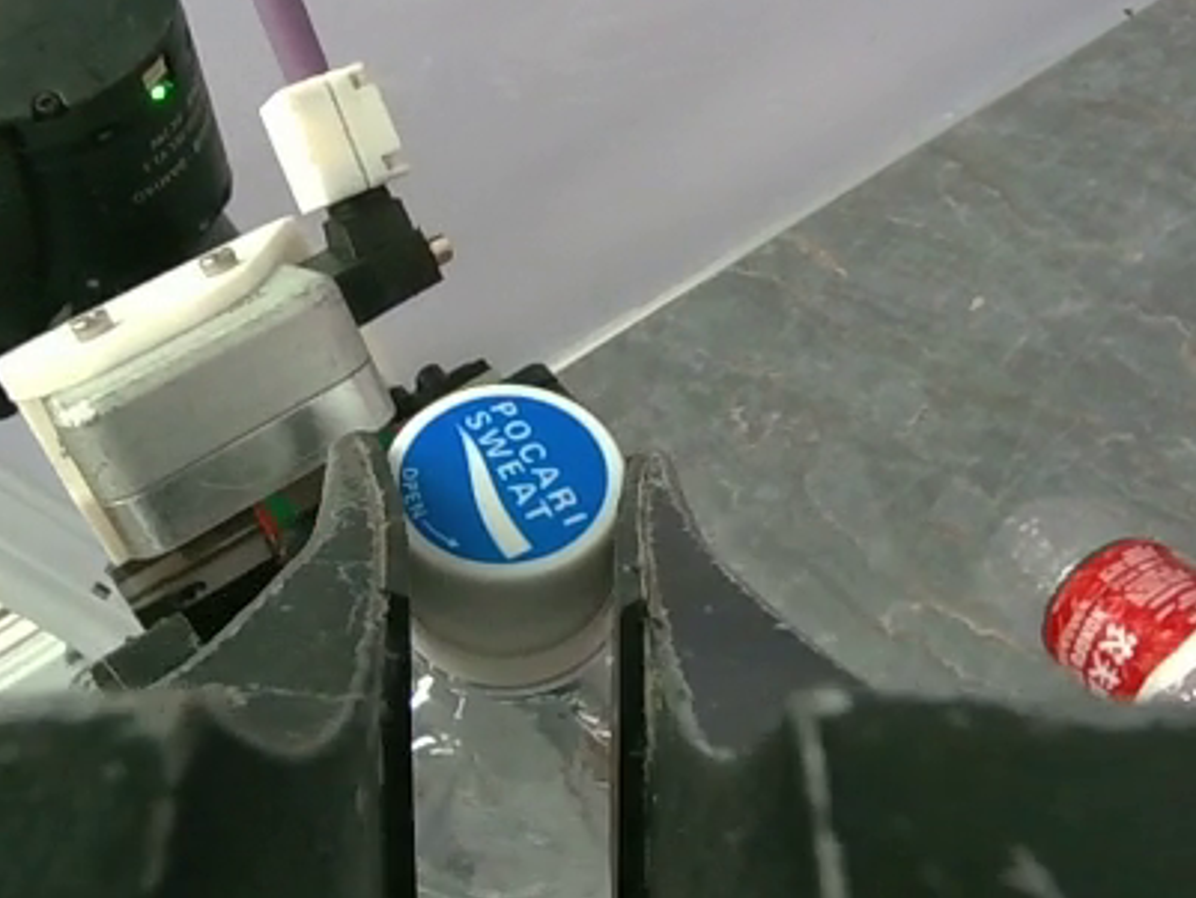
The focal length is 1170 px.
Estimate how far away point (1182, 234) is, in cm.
61.4
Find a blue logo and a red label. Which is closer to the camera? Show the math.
Blue logo: at (502, 478), depth ≈ 13.5 cm
Red label: at (1131, 601), depth ≈ 43.6 cm
Depths: 13.5 < 43.6
Answer: blue logo
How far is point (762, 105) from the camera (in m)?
0.811
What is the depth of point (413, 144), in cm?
77.8
